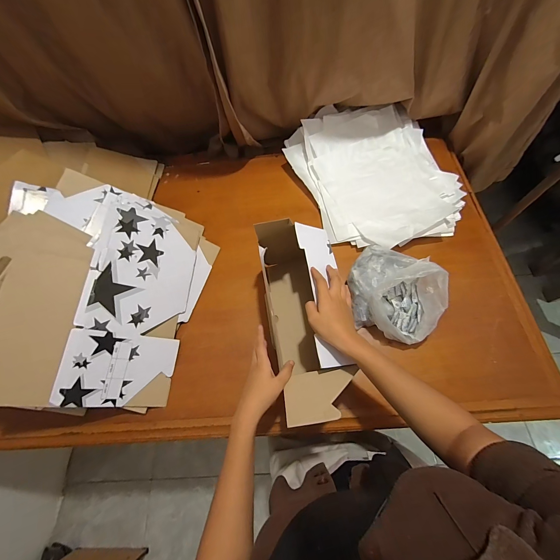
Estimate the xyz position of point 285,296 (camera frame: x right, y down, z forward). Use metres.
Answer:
(0.013, 0.040, 0.636)

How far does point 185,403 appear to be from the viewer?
1.835 feet

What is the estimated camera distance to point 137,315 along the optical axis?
0.566 metres

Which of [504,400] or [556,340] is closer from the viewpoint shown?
[504,400]

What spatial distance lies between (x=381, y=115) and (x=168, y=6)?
0.589m

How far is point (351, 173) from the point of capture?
747mm

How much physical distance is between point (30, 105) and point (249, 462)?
98.3 centimetres

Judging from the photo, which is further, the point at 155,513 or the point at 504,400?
the point at 155,513

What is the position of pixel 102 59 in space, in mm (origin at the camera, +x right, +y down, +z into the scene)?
(-419, -520, 623)

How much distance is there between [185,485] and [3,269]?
1.057 metres

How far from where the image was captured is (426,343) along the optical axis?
0.559 m

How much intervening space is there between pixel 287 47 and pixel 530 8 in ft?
1.530

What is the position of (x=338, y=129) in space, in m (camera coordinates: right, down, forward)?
(0.170, -0.436, 0.770)

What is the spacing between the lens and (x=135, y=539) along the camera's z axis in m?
1.028

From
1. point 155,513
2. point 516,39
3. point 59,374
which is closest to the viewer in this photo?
point 59,374

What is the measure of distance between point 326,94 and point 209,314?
2.122 ft

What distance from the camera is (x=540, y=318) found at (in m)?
1.272

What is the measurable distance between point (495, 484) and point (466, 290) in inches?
17.62

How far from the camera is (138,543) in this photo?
3.347 ft

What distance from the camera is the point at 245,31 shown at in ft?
1.867

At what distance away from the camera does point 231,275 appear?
0.680 m

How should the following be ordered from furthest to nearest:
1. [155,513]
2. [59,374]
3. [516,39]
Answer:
[155,513], [516,39], [59,374]

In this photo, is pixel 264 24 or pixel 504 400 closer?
pixel 504 400
